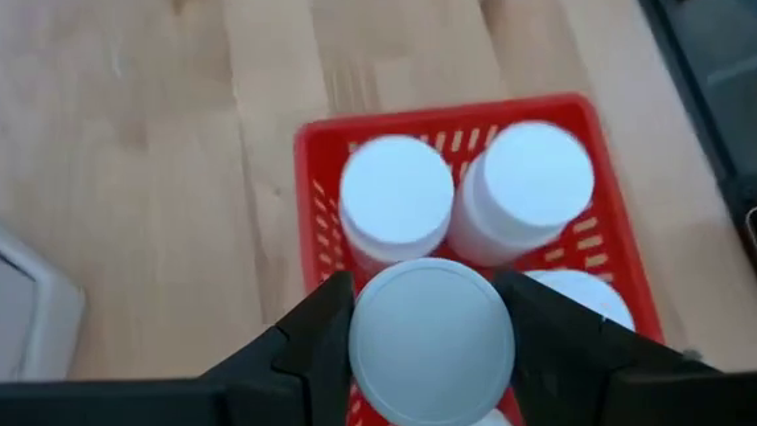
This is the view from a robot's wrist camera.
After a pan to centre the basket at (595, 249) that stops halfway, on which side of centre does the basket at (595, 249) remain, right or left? Right
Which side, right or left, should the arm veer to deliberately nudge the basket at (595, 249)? Right
